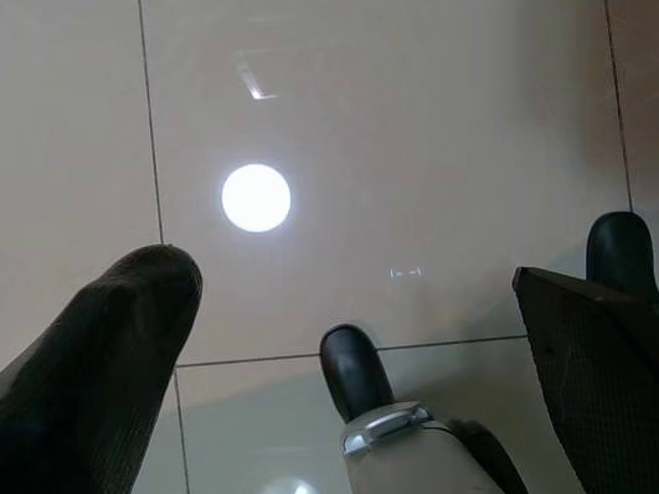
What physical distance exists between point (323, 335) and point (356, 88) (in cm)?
30.3

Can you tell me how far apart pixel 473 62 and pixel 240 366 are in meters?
0.468

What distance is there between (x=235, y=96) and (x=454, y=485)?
51.9 centimetres

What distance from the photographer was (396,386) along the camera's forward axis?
2.043ft

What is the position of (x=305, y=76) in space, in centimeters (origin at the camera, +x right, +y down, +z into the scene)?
(-2.8, -20.9, 61.0)

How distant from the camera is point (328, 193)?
0.615m

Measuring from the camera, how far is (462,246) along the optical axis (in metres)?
0.606

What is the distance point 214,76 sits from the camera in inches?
24.33

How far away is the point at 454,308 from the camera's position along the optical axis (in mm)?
610

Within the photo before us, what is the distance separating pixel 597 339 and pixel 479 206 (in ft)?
1.804

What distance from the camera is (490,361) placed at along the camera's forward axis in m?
0.609

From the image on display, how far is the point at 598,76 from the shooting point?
597mm

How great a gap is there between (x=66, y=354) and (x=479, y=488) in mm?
202

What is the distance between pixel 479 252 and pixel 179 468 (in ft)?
1.515

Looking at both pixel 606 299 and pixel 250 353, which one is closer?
pixel 606 299

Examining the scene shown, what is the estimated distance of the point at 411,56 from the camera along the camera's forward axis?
0.603 metres

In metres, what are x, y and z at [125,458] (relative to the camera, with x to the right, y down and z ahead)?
(-0.029, 0.031, 0.072)

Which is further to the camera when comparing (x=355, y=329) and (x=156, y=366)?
(x=355, y=329)

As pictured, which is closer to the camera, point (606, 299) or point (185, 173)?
point (606, 299)

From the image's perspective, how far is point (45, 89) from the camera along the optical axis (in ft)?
2.083

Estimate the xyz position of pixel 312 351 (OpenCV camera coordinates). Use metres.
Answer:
(-0.021, 0.129, 0.624)
